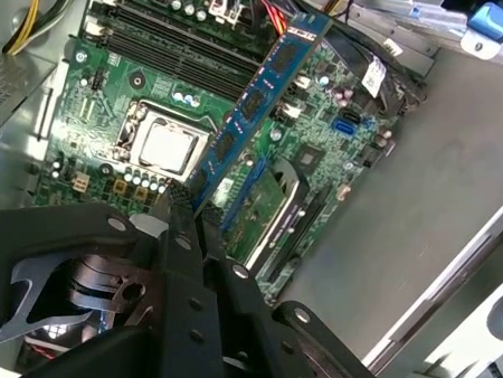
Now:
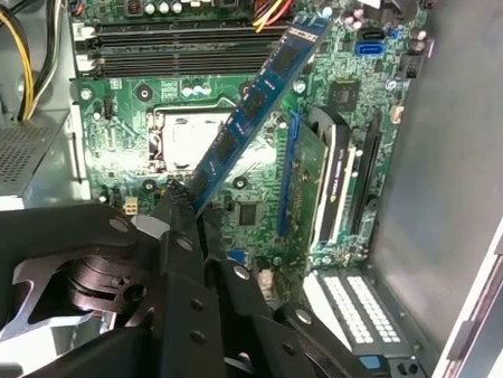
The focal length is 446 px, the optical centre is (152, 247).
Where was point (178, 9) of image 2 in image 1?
[201, 17]
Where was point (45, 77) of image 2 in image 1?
[47, 22]
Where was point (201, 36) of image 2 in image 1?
[212, 51]
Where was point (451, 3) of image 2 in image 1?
[415, 119]
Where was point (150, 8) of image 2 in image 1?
[176, 4]
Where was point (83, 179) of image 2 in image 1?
[42, 138]
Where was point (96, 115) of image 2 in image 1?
[83, 82]
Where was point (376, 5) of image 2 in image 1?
[374, 94]
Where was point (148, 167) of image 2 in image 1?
[112, 151]
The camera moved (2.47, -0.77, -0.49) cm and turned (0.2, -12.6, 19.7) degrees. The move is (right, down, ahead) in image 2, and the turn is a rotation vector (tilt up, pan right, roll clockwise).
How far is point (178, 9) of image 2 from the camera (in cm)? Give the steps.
Match in image 1: (201, 17)
Lens distortion: small
Corrected for the turn = (201, 17) rotated by (-0.2, 12.6, -19.7) degrees = (218, -8)
Disparity in x = 218 − 178 = 40 px
Pixels from centre = 218 − 152 = 66 px
Depth = (focal length × move right − pixels from centre × move ahead) ÷ disparity = (446 × 2.47 − 66 × (-0.49)) ÷ 40 = (1101.62 − (-32.34)) ÷ 40 = 1133.96 ÷ 40 = 28.3 cm
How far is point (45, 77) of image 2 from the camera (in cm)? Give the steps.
Match in image 1: (47, 22)
Lens distortion: small
Corrected for the turn = (47, 22) rotated by (-0.2, 12.6, -19.7) degrees = (80, 64)
Disparity in x = 80 − 45 = 35 px
Pixels from centre = 80 − 152 = -72 px
Depth = (focal length × move right − pixels from centre × move ahead) ÷ disparity = (446 × 2.47 − (-72) × (-0.49)) ÷ 35 = (1101.62 − 35.28) ÷ 35 = 1066.34 ÷ 35 = 30.5 cm
